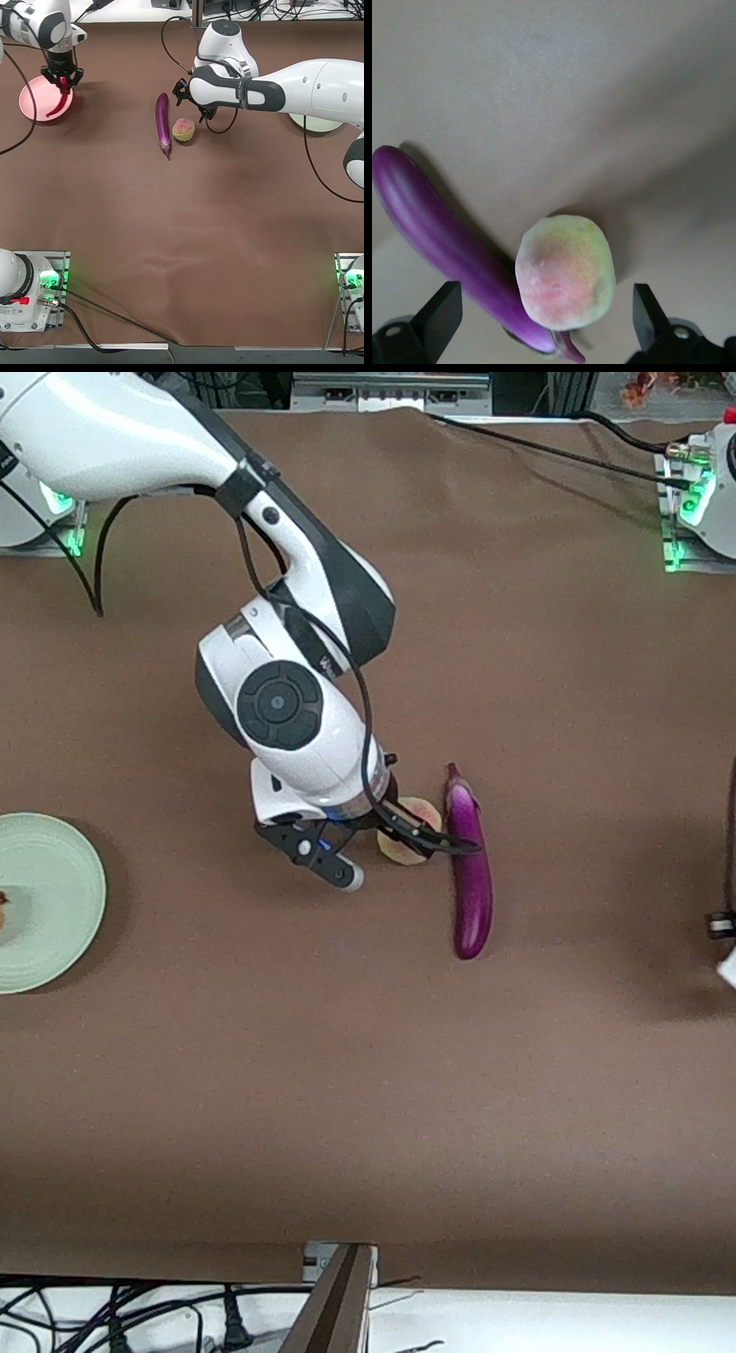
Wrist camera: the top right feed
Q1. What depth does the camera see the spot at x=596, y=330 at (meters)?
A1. About 0.252 meters.

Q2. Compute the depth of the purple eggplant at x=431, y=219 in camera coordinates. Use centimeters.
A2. About 21.6 centimeters.

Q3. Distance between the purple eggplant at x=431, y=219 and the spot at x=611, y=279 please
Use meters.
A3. About 0.133 meters.

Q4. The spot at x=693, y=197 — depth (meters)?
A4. About 0.201 meters.

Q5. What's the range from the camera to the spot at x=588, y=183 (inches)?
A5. About 8.5 inches.

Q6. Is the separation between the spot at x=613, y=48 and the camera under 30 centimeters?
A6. Yes.

